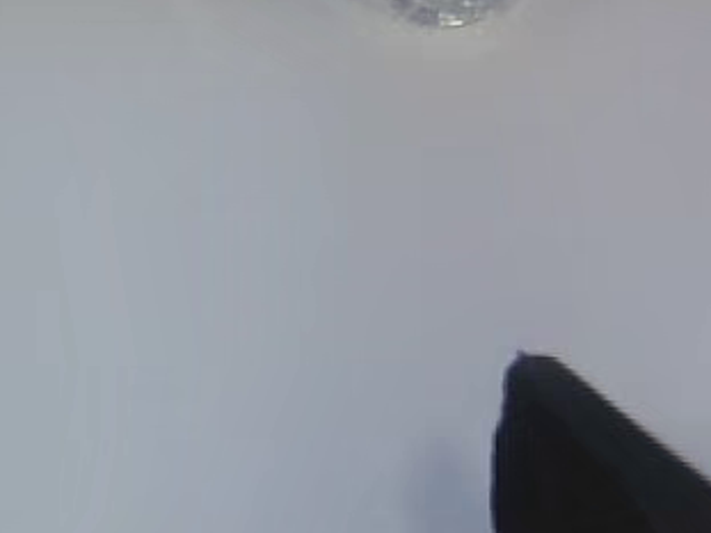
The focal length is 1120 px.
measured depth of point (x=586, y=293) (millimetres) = 388
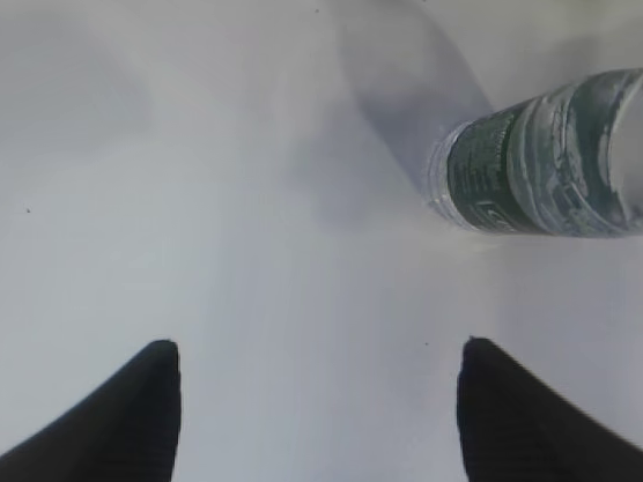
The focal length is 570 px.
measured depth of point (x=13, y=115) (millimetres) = 250
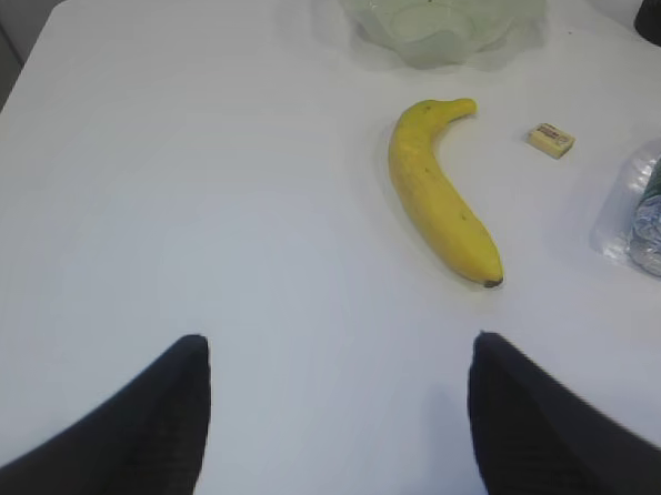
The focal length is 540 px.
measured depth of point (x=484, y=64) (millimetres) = 541
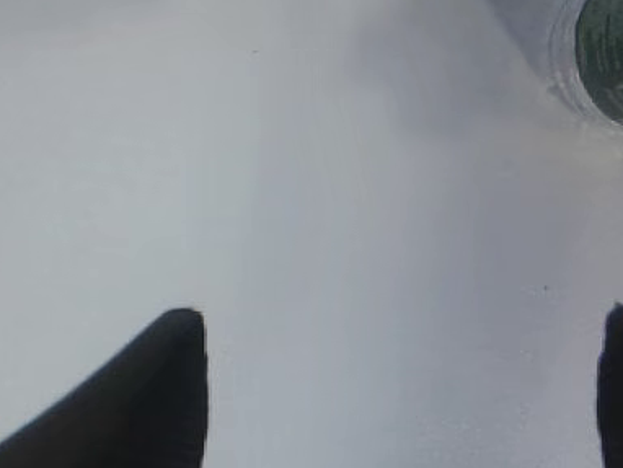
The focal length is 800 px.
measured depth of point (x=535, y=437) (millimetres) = 294
